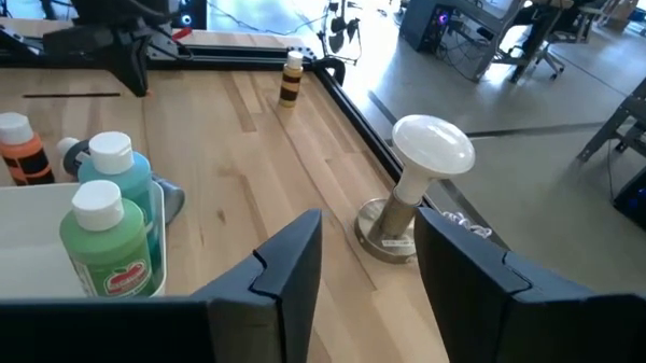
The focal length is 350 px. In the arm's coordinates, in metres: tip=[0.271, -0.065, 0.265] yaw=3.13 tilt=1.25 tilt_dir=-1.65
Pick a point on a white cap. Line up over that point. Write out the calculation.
White cap: pixel (97, 200)
Spot straight below the gripper: below the picture
Offset right in the picture ≈ -0.148 m
Offset up in the picture ≈ 0.084 m
Picture right, in the arm's axes = (cos(yaw), sin(yaw)) = (cos(3.13), sin(3.13)) = (-1.000, 0.012)
Picture up, in the arm's axes = (-sin(yaw), cos(yaw)) = (-0.012, -1.000)
Move = offset right × picture right + offset up × picture up = -0.148 × (-1.000, 0.012) + 0.084 × (-0.012, -1.000) = (0.147, -0.086) m
New position = tip + move = (0.271, -0.065) + (0.147, -0.086) = (0.418, -0.151) m
Distance to move = √(0.147² + (-0.086)²) = 0.170 m
Lined up already (within 0.02 m)? 0.170 ≥ 0.02, so no
